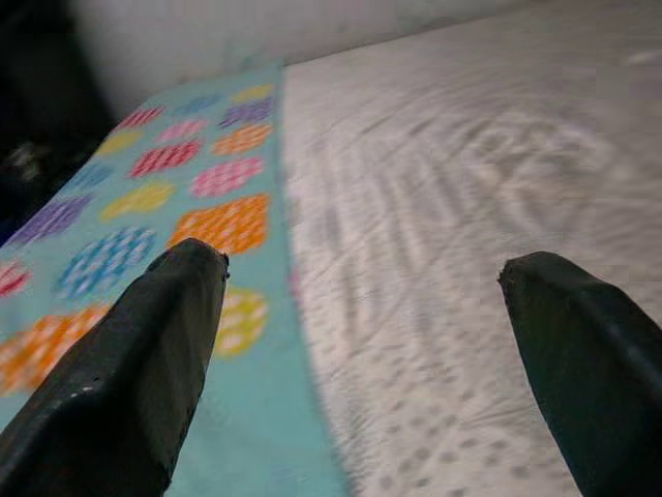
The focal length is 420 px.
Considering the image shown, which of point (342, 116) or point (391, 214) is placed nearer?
point (391, 214)

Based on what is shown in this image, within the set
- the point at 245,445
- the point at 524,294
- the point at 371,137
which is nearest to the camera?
the point at 524,294

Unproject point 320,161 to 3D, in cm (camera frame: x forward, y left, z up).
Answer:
(67.0, 2.1, 13.5)

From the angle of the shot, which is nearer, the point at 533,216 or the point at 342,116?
the point at 533,216

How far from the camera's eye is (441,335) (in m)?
0.340

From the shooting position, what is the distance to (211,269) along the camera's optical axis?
0.089m

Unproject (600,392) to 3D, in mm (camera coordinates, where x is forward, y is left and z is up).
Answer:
(68, -43, -24)

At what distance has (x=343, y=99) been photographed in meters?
0.887

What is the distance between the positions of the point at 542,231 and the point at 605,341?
0.386 metres

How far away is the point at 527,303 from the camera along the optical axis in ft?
0.301

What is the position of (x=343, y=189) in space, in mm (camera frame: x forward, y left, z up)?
(575, -14, 76)

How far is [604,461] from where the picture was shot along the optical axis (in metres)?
0.068

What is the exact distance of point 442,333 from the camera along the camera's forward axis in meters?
0.341

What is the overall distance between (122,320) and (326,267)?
1.254ft

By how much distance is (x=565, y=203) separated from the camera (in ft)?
1.449

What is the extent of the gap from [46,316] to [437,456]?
455 mm

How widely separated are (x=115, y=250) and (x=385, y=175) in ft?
1.268

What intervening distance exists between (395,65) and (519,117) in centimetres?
46.5

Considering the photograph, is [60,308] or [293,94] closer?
[60,308]

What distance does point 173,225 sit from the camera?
0.590m

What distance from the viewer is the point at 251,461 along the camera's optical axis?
280 mm

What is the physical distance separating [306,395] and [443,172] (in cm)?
35.5

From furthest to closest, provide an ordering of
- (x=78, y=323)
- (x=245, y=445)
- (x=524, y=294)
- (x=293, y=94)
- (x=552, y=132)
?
(x=293, y=94)
(x=552, y=132)
(x=78, y=323)
(x=245, y=445)
(x=524, y=294)
